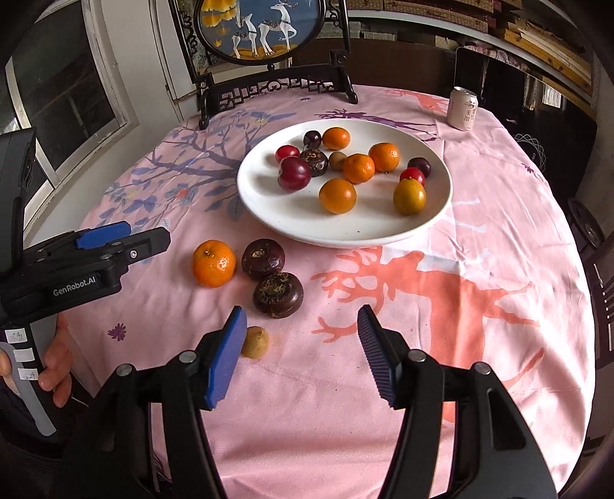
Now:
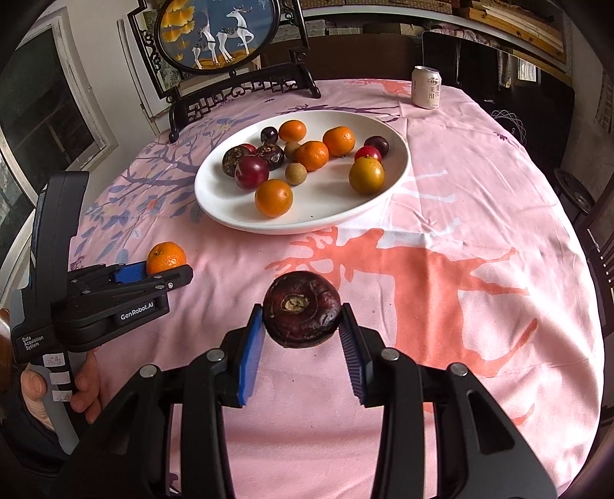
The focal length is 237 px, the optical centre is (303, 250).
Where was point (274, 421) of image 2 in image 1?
[315, 427]
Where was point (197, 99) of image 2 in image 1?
[231, 89]
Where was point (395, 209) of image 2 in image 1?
[433, 233]
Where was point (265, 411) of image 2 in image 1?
[308, 418]
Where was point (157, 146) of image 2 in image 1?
[185, 131]
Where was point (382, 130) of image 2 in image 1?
[425, 151]
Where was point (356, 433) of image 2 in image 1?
[391, 440]
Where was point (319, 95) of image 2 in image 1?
[356, 101]
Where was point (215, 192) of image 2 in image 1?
[258, 192]
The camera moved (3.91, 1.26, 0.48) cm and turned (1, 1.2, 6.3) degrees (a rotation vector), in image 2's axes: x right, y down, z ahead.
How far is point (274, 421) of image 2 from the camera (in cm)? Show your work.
Match in image 1: (315, 427)
Lens distortion: too large to triangulate
Depth by eye ≈ 12.6 cm
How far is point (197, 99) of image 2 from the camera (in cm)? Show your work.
Match in image 1: (231, 89)
Lens distortion: too large to triangulate
Depth by eye ≈ 47.5 cm
